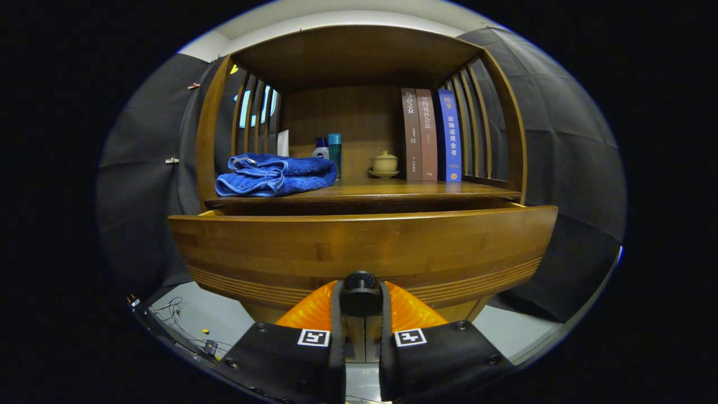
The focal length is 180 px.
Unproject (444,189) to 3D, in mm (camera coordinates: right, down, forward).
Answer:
(119, -33, 251)

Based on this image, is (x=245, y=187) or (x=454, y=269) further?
(x=245, y=187)

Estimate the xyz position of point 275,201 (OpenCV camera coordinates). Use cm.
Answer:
(-11.5, -1.2, 22.0)

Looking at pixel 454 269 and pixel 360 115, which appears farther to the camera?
pixel 360 115

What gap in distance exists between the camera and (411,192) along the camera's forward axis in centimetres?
23.4

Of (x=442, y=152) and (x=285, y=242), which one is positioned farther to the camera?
(x=442, y=152)

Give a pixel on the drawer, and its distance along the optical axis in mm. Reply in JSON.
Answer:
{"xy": [359, 249], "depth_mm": 151}

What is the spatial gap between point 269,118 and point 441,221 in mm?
529

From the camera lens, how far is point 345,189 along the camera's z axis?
10.63 inches

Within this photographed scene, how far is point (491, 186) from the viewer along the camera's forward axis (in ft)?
0.943

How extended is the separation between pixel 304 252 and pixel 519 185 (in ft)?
1.049

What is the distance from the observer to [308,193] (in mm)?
252

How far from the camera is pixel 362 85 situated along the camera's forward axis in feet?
1.528

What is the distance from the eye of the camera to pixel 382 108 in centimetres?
48.9

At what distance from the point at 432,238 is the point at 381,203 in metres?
0.093

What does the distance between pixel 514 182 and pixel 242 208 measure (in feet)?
1.422

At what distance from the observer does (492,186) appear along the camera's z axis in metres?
0.294

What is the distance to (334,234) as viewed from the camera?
14.8cm

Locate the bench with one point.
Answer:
(387, 189)

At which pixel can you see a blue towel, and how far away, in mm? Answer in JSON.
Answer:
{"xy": [275, 175], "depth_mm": 225}

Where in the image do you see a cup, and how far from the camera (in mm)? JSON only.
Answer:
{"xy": [384, 163], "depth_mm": 450}
